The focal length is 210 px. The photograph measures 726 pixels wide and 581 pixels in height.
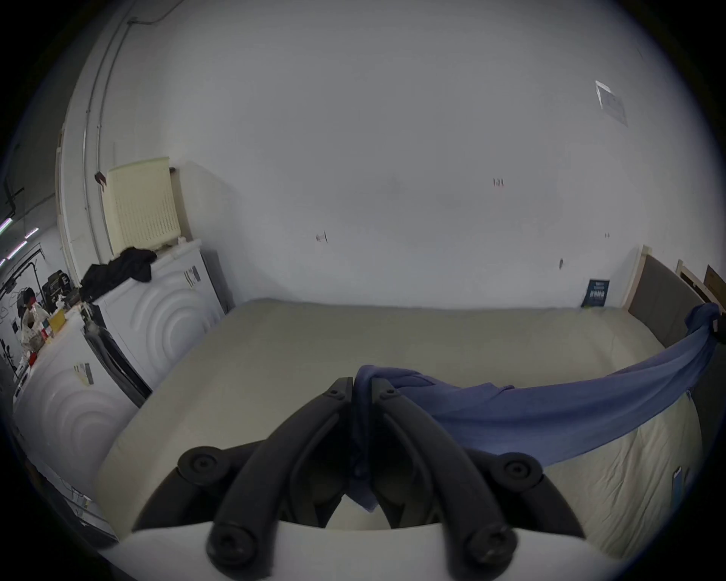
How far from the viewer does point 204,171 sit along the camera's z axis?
0.731 m

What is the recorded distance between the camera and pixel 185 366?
543 millimetres

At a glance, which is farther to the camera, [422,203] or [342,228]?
[342,228]

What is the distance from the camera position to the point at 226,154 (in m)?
0.680

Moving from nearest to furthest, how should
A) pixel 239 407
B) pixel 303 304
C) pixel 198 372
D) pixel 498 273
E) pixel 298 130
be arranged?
pixel 239 407, pixel 198 372, pixel 298 130, pixel 498 273, pixel 303 304

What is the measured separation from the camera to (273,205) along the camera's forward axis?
30.00 inches

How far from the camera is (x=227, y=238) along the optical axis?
88.5 centimetres

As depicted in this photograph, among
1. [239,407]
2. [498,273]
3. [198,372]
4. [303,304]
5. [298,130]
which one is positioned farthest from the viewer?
[303,304]

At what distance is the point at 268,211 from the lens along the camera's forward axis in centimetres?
77.8

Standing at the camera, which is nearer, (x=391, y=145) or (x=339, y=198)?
(x=391, y=145)

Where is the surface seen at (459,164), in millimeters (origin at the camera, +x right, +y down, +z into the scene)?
(308, -407, 564)

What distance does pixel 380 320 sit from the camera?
0.723 m

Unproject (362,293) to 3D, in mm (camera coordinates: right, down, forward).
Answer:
(-5, 7, 867)

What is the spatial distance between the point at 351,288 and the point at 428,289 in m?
0.308

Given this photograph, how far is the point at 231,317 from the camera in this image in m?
0.784

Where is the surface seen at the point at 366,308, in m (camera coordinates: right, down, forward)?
(0.009, 0.065, 0.797)

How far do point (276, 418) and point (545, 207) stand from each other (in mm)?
1041

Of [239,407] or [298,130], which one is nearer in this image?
[239,407]

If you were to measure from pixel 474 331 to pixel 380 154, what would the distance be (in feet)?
2.117

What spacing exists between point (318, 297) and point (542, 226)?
3.124 ft

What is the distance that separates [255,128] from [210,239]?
601 mm

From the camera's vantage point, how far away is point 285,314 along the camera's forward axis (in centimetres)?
79.8

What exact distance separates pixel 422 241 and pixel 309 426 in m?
0.723
